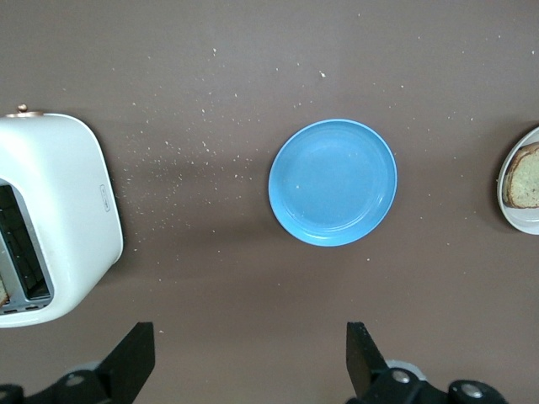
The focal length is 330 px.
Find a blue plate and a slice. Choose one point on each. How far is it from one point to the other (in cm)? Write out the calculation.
Blue plate: at (333, 172), depth: about 50.7 cm
Slice: at (520, 181), depth: about 52.1 cm
Gap in the image plane: about 30.6 cm
Depth gap = 52.1 - 50.7 = 1.4 cm
Total distance = sqrt(gap in the image plane^2 + depth gap^2) = sqrt(30.6^2 + 1.4^2) = 30.6 cm
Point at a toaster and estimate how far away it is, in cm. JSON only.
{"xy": [61, 229], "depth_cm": 33.8}
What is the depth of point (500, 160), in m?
0.54
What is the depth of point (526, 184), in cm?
52.8
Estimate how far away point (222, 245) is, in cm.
53.1
